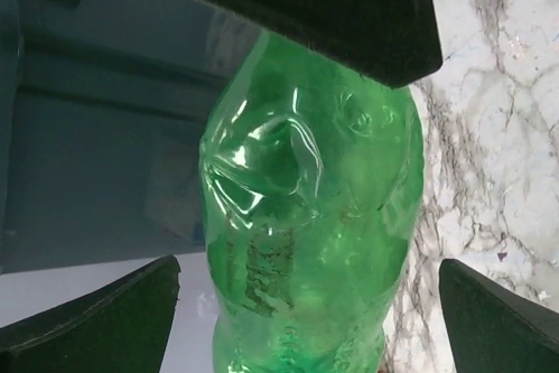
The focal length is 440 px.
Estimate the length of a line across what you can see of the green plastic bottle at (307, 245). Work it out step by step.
Physical size ≈ 5.4 cm
Opposite edges: (204, 219), (402, 270)
Size in the image = √((402 - 204)² + (270 - 219)²) = 204 px
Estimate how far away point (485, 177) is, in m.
0.389
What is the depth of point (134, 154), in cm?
37.8
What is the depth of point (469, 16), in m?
0.403
